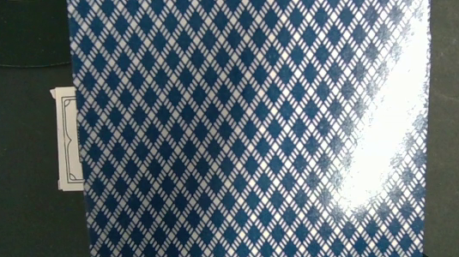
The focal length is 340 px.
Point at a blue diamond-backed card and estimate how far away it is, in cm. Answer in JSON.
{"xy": [250, 56], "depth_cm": 6.1}
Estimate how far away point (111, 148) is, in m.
0.064
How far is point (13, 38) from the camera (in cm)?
22.4
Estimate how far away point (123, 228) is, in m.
0.066
